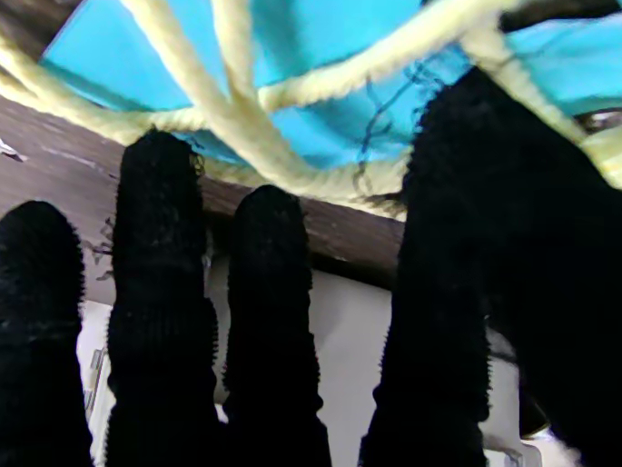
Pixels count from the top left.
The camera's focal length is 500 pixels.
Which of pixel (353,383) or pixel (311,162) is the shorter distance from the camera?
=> Pixel (311,162) is nearer the lens.
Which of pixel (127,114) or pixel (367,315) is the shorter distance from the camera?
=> Pixel (127,114) is nearer the lens.
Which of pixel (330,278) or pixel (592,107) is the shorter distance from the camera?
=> Pixel (592,107) is nearer the lens.
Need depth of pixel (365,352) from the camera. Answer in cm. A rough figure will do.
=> It's roughly 24cm from the lens.
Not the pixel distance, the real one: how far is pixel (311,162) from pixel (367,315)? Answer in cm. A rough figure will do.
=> Looks like 14cm.
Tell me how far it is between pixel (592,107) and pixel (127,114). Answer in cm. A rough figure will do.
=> Best guess: 9cm.
